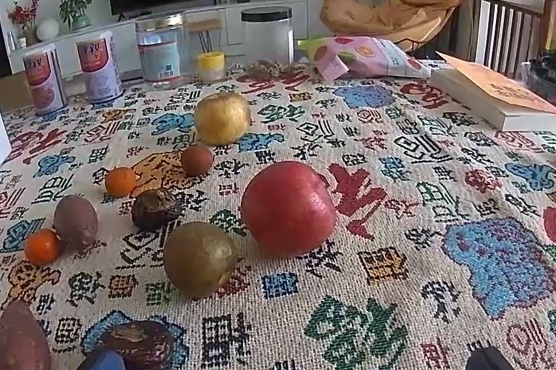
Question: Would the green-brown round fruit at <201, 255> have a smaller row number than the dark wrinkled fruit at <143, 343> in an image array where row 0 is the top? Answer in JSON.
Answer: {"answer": "yes"}

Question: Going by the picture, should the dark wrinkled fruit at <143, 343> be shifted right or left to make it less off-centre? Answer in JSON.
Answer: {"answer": "right"}

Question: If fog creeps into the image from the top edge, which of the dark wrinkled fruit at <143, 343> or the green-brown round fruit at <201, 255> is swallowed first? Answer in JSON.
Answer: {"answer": "the green-brown round fruit"}

